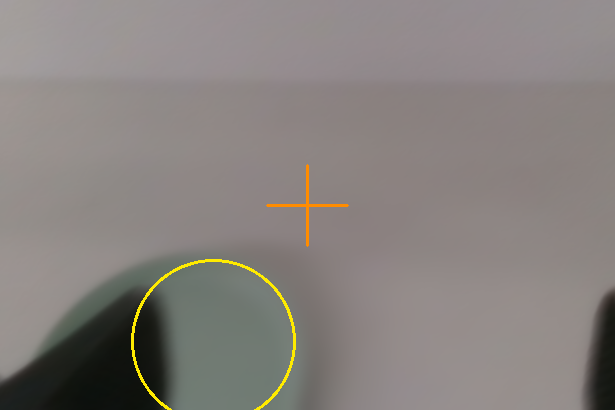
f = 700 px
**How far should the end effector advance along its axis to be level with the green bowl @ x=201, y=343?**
0.319 meters.

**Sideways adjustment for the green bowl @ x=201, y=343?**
Left 0.106 meters.

